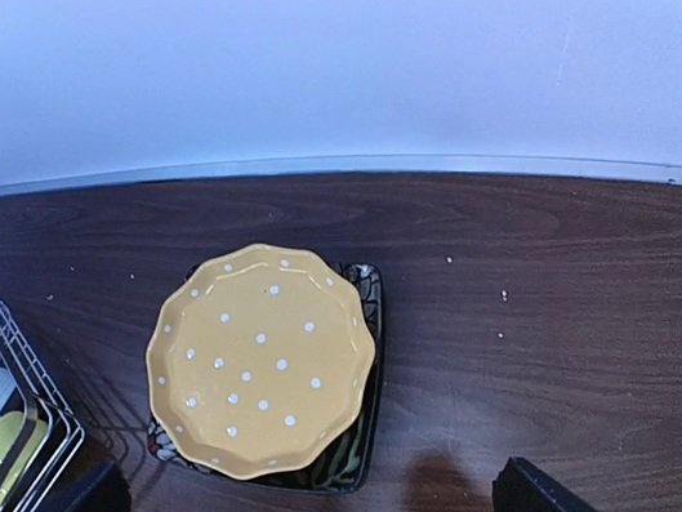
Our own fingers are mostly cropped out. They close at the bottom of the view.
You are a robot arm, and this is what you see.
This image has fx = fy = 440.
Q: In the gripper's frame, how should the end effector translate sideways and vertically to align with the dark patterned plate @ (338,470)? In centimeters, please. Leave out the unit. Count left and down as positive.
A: (-2.2, 17.1)
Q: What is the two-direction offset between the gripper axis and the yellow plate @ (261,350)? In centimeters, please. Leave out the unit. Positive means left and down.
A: (3.9, 12.4)
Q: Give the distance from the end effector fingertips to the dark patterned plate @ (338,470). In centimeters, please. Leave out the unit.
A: 22.6
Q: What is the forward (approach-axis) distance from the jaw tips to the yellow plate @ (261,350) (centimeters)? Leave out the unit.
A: 23.4
